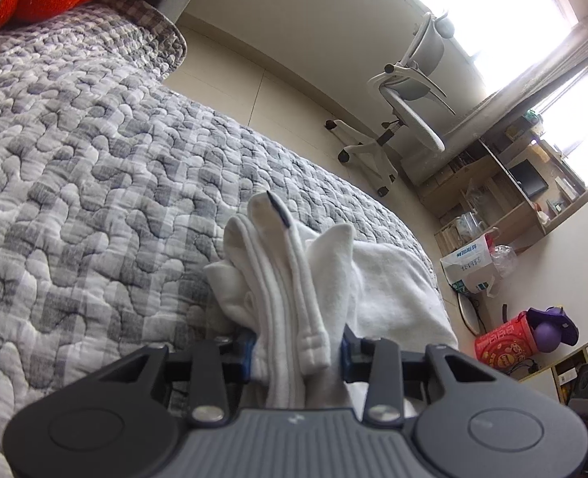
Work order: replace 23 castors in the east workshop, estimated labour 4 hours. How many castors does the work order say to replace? 23 castors
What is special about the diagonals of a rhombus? The diagonals of a rhombus cross at right angles and bisect each other.
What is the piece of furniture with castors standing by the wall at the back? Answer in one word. Chair
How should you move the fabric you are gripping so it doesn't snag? Keep a firm hold on the bunched cloth and lift it slowly clear of the bed before moving it sideways.
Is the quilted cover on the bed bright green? No, it's grey.
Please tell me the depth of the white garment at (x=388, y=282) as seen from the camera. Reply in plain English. Seen from the camera, the white garment at (x=388, y=282) lies at a depth of 20 cm.
